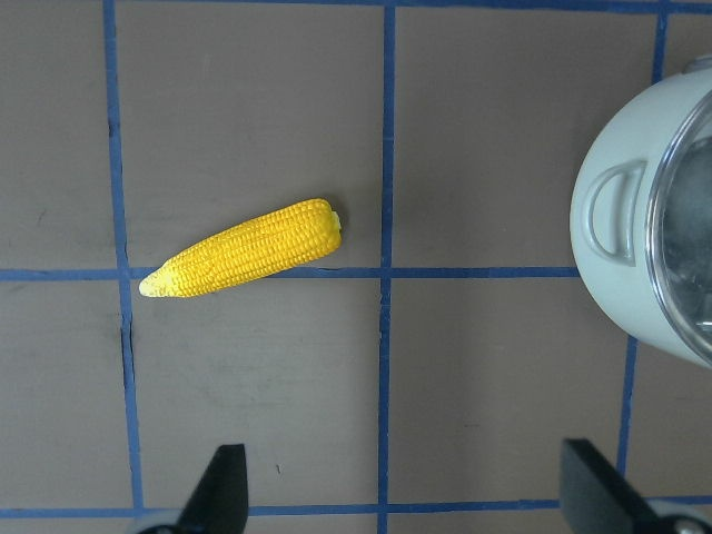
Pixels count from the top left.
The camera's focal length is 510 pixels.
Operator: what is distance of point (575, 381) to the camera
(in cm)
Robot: I'd estimate 49.9 cm.
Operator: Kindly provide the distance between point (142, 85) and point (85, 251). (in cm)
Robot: roughly 15.7 cm
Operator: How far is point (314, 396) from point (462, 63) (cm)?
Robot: Just about 33.3 cm.
